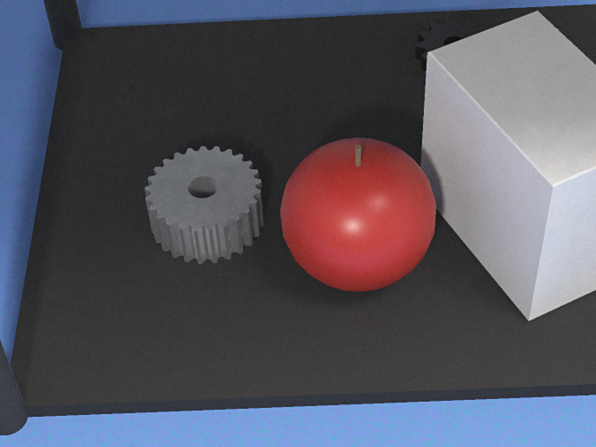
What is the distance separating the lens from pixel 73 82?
63.5 cm

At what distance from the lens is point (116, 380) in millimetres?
505

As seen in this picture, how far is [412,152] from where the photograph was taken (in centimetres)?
59.0

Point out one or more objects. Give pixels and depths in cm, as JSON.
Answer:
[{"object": "gear", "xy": [205, 204], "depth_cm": 54.0}, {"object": "box", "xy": [539, 161], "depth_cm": 46.2}]

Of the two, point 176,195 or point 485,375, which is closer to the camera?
point 485,375

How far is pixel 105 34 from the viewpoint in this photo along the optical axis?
0.66 metres

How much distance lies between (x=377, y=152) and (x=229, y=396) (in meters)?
0.12

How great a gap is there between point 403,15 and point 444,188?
15.4cm

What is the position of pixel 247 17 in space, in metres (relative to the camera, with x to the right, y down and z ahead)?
(-0.029, -0.119, 0.680)

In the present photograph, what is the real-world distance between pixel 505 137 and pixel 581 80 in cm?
4.7

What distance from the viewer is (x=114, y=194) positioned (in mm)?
578

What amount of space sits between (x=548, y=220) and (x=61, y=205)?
0.24m

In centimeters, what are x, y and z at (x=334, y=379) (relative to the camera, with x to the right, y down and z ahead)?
(1.6, 6.6, 50.2)

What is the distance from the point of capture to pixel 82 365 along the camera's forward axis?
0.51 meters

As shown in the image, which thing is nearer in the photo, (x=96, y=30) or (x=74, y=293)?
(x=74, y=293)

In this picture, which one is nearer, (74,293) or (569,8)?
(74,293)

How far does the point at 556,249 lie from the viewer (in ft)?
1.60

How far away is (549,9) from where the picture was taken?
0.66m
